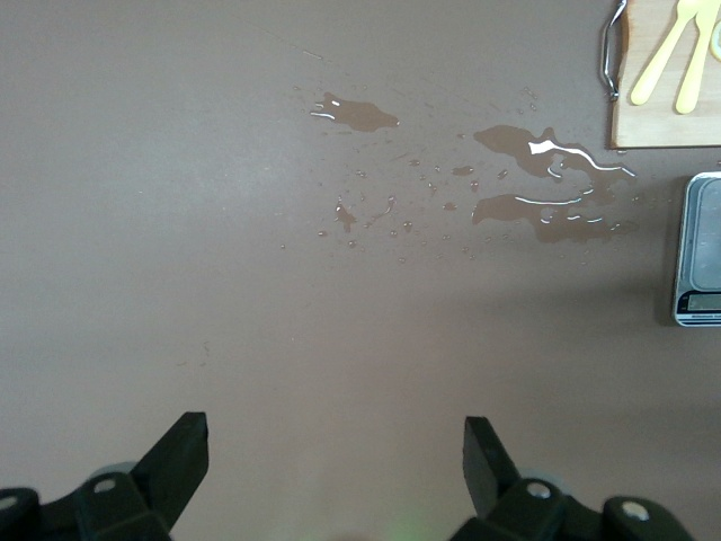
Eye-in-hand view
| 3D distance between the surface at (x=362, y=194) and the surface at (x=491, y=282) | 21.6 cm |
| camera depth of the surface at (x=362, y=194) | 58.8 cm |
| depth offset the surface at (x=184, y=520) relative to the surface at (x=30, y=97) | 11.0 cm |
| camera range gap the surface at (x=18, y=373) over the surface at (x=292, y=18) | 9.8 cm |
